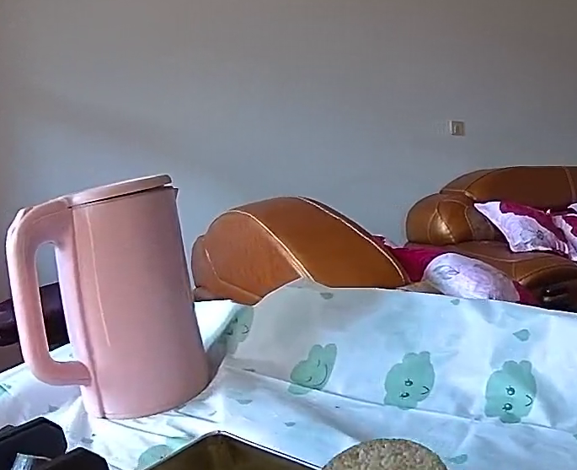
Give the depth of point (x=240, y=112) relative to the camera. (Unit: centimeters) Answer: Roughly 253.6 cm.
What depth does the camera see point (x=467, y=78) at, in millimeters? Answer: That's 2960 mm.
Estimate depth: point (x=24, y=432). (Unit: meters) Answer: 0.157 m.
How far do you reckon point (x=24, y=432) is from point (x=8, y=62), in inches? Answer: Somewhere around 98.1 in.
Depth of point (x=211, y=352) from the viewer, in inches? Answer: Point (x=211, y=352) sits about 22.1 in away.
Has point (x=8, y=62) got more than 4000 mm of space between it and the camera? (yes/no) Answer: no
